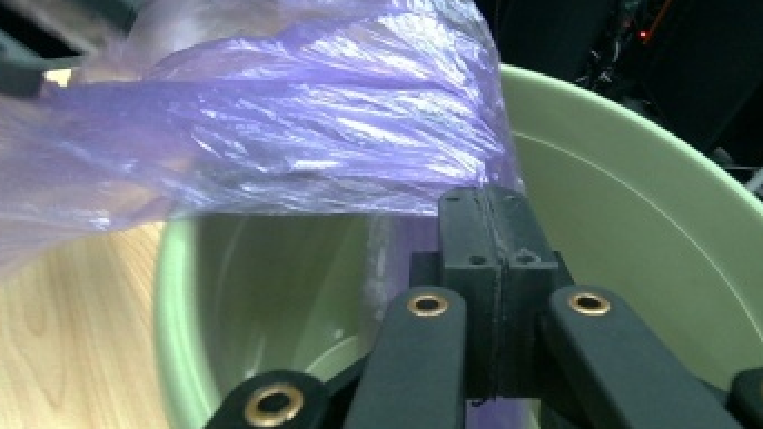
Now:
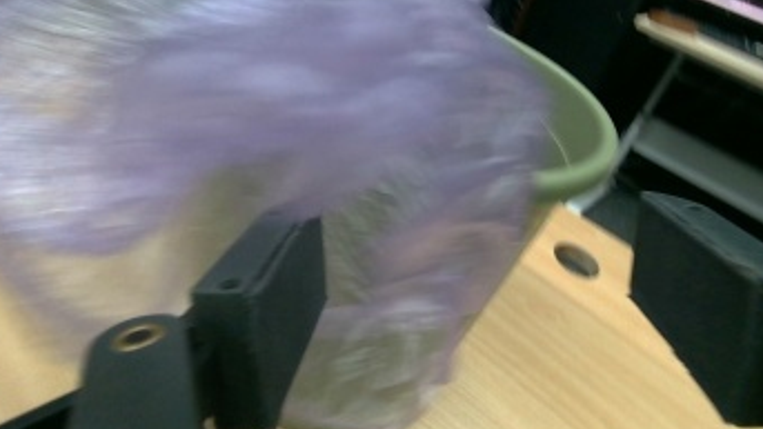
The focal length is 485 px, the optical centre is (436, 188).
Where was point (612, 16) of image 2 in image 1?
out of view
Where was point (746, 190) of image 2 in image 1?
out of view
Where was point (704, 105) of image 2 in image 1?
out of view
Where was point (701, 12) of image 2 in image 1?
out of view
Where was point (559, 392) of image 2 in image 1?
out of view
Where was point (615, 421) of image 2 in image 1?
out of view
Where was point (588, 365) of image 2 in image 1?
out of view
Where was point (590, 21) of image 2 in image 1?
out of view
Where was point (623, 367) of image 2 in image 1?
out of view
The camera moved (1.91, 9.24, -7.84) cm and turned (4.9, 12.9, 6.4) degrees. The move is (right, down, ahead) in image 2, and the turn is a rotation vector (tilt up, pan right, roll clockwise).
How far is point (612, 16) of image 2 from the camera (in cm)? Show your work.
Same point in image 1: out of view, so can't triangulate
Depth by eye ~ 165.6 cm
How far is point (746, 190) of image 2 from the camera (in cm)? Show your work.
Same point in image 1: out of view, so can't triangulate
Depth by eye ~ 182.3 cm
